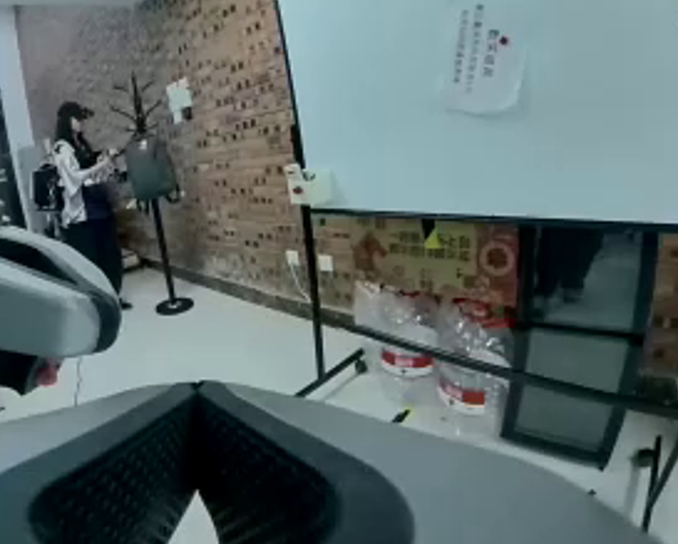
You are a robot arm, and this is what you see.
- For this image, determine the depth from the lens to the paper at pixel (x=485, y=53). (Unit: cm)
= 85.3
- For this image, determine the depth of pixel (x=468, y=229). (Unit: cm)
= 125.0
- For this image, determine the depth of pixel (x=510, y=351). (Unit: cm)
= 129.6
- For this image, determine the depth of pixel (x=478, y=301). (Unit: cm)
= 132.1
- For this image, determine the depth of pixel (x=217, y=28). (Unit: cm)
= 200.4
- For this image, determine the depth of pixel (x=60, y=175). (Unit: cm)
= 202.7
